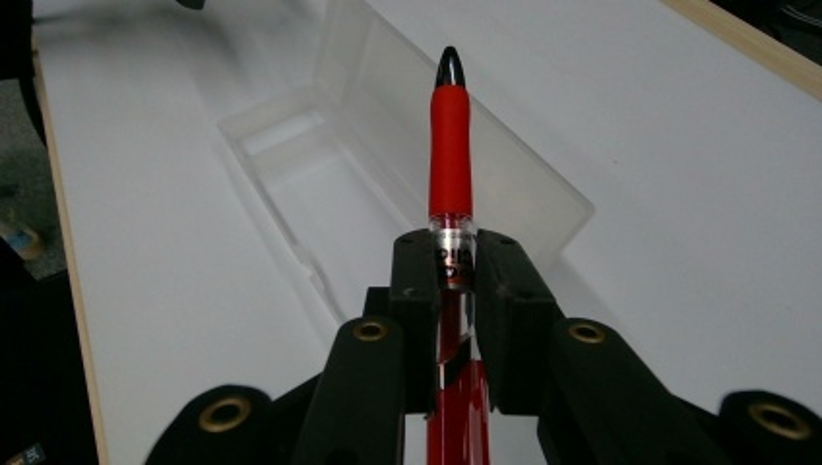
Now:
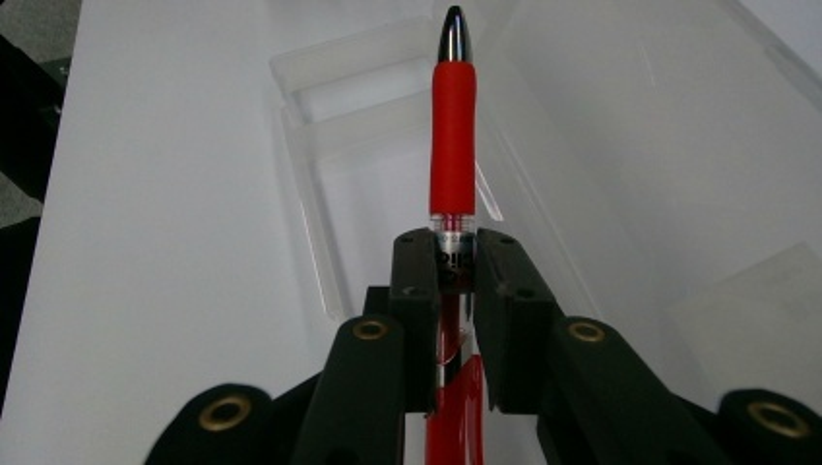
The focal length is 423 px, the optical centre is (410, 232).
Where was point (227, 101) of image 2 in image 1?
[188, 154]
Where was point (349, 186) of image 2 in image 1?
[285, 189]
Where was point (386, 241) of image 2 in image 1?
[315, 213]
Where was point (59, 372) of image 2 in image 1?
[121, 332]
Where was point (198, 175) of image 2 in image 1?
[181, 202]
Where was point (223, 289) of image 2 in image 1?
[219, 261]
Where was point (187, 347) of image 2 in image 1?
[204, 297]
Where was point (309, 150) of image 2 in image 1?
[253, 173]
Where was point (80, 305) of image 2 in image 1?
[121, 292]
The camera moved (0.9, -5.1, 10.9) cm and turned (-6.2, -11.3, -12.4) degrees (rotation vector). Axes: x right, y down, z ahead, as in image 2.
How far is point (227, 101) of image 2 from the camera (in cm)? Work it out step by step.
Match in image 1: (188, 154)
Lens distortion: small
With the camera's turn undone = (188, 154) rotated by (6.2, 11.3, 12.4) degrees = (305, 78)
Shift in x = 305 - 227 = 78 px
Pixels from centre = 305 - 410 = -105 px
Depth = (focal length × move right - pixels from centre × move ahead) / shift = (423 × 0.9 - (-105) × 10.9) / 78 = (380.7 - (-1144.5)) / 78 = 1525.2 / 78 = 19.6 cm
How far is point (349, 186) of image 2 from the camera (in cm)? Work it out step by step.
Match in image 1: (285, 189)
Lens distortion: small
With the camera's turn undone = (285, 189) rotated by (6.2, 11.3, 12.4) degrees = (386, 128)
Shift in y = 128 - 186 = -58 px
Pixels from centre = 128 - 232 = -104 px
Depth = (focal length × move down - pixels from centre × move ahead) / shift = (423 × (-5.1) - (-104) × 10.9) / (-58) = (-2157.3 - (-1133.6)) / (-58) = -1023.7 / (-58) = 17.7 cm
